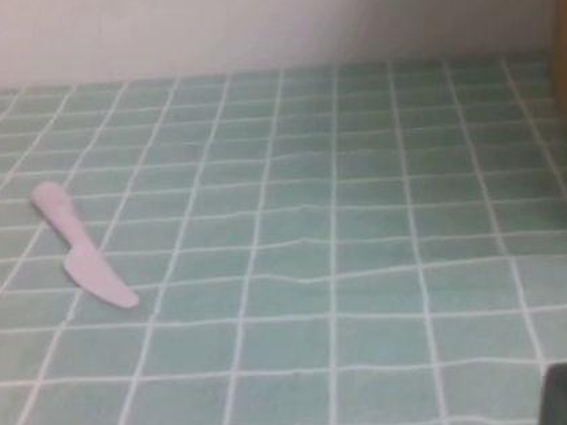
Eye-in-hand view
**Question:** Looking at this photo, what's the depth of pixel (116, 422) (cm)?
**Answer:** 36.5 cm

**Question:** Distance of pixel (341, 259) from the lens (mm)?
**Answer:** 464 mm

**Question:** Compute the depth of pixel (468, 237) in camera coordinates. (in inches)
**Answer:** 18.6 in

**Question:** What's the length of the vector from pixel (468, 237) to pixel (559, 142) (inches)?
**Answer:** 5.6 in

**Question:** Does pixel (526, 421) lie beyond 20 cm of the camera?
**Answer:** yes

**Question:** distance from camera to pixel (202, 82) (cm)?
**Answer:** 74.5 cm

